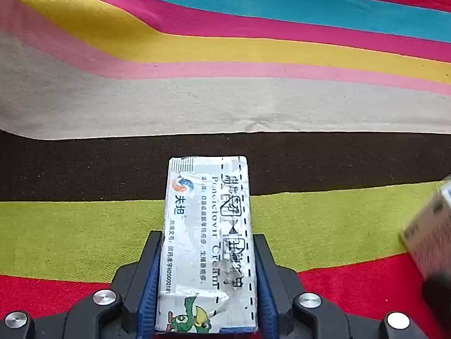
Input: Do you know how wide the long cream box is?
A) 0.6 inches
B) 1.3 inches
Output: B) 1.3 inches
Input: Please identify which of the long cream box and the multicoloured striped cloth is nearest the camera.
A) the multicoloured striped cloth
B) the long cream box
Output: B) the long cream box
